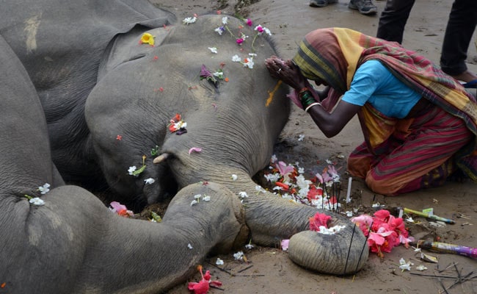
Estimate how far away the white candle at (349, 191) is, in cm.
362.1
